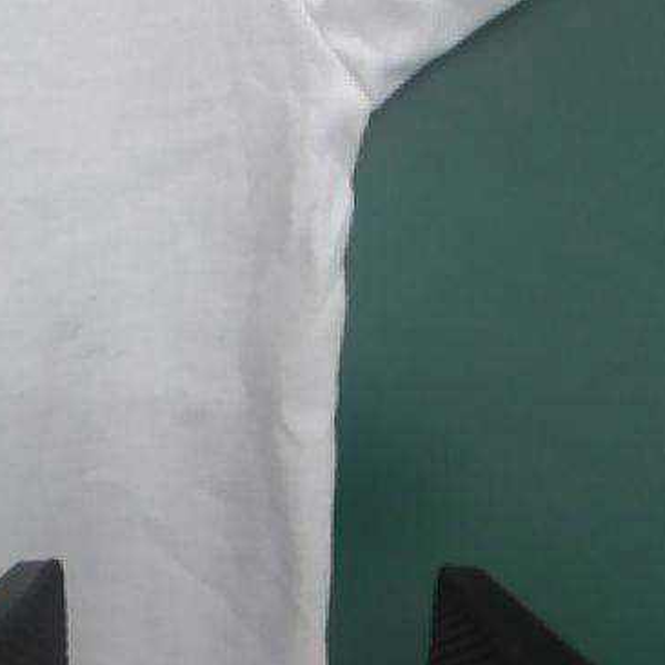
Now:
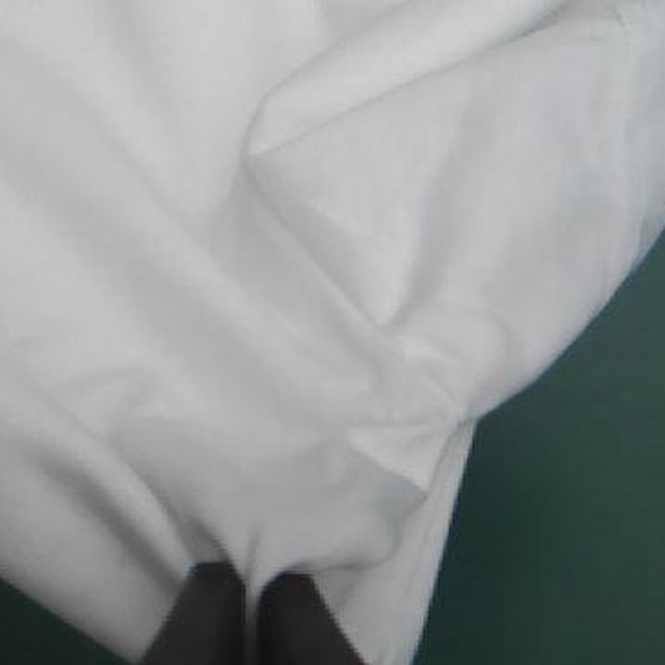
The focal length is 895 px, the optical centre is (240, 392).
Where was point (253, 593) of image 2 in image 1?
on the gripper
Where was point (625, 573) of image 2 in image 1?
out of view
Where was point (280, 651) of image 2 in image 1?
on the gripper
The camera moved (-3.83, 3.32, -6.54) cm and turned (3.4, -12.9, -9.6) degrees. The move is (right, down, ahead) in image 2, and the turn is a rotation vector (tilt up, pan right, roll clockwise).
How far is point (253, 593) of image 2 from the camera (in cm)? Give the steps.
In image 1: it moves with the camera, so can't triangulate
Depth by eye ≈ 10.9 cm
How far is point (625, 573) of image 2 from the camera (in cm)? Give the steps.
In image 1: out of view, so can't triangulate
Depth by eye ≈ 23.8 cm
